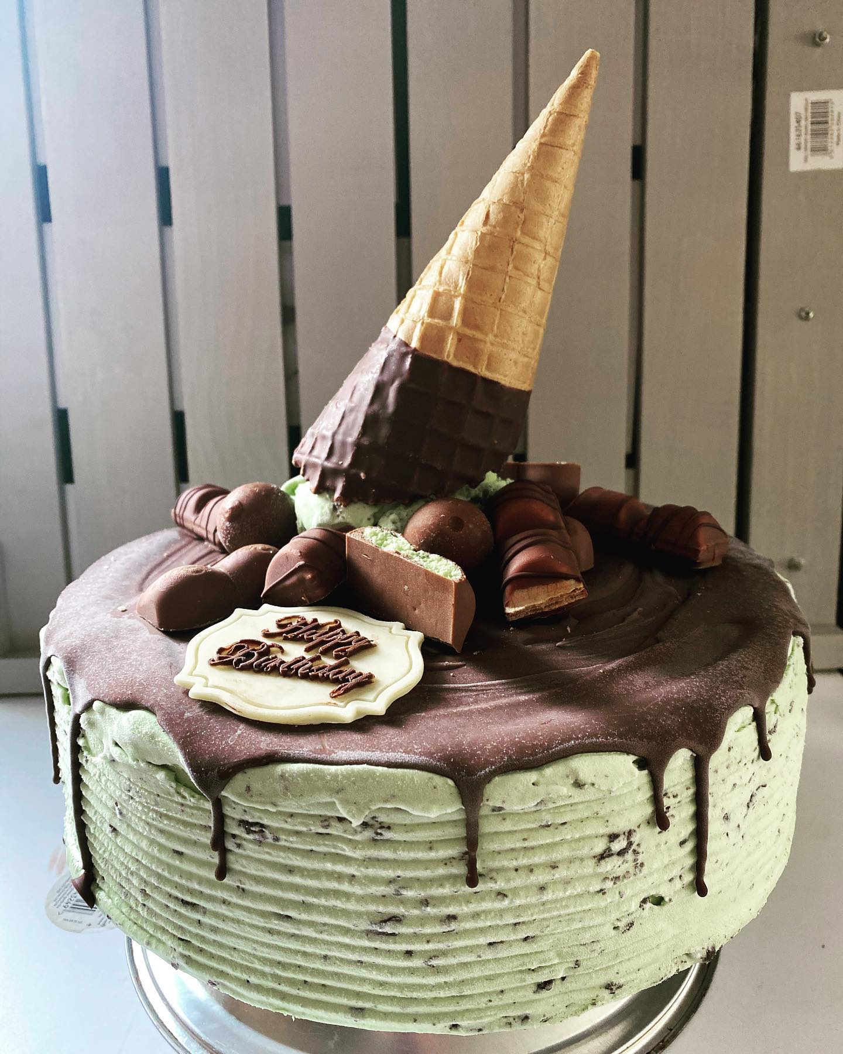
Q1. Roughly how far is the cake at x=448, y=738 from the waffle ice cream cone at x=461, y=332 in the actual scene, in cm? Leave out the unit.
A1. 12.5

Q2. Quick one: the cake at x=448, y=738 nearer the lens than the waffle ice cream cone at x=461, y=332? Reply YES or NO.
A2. YES

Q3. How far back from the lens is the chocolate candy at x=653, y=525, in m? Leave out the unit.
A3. 0.435

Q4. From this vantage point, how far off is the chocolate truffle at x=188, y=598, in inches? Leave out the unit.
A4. 15.1

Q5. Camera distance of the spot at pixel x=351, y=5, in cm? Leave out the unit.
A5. 53.3

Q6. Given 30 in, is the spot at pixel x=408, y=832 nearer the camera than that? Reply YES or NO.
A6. YES

